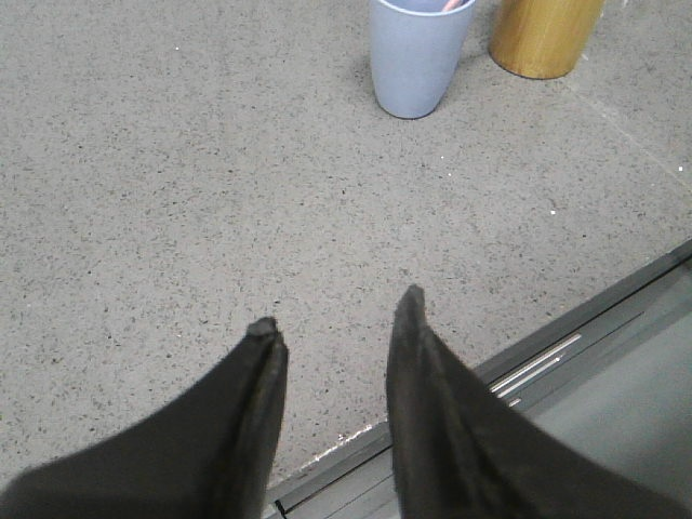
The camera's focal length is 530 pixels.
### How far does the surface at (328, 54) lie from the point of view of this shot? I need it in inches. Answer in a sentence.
The surface at (328, 54) is at a depth of 19.5 inches.

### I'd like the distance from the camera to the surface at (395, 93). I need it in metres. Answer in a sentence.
The camera is separated from the surface at (395, 93) by 0.423 metres.

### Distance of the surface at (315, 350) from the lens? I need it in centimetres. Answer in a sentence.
The depth of the surface at (315, 350) is 33.1 centimetres.

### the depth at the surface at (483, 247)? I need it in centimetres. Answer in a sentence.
The surface at (483, 247) lies at roughly 37.6 centimetres from the camera.

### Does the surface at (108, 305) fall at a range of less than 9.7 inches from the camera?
no

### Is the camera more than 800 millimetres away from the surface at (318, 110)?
no

